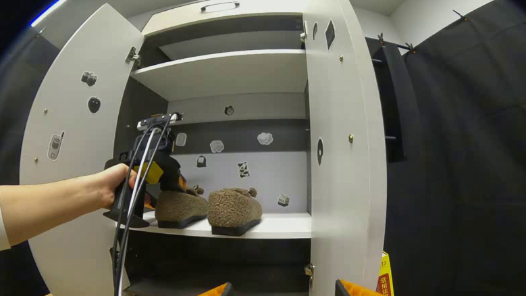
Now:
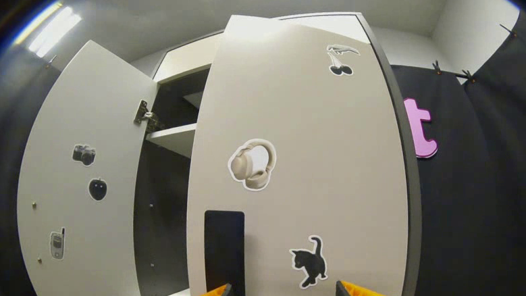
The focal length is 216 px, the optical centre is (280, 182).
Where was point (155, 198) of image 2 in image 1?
[132, 122]
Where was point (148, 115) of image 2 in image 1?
[135, 57]
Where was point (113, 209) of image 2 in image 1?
[102, 122]
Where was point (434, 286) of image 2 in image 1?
hidden
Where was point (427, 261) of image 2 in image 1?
hidden
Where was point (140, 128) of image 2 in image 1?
[128, 65]
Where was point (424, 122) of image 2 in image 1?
hidden
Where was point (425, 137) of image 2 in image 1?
hidden
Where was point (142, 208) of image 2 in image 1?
[122, 127]
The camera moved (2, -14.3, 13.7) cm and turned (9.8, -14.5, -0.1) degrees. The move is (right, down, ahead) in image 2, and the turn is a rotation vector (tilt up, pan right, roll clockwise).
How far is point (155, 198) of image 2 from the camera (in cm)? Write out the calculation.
In image 1: (132, 122)
Lens distortion: too large to triangulate
Depth ≈ 45.3 cm
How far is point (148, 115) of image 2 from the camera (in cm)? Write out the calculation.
In image 1: (135, 57)
Lens distortion: too large to triangulate
Depth ≈ 40.1 cm
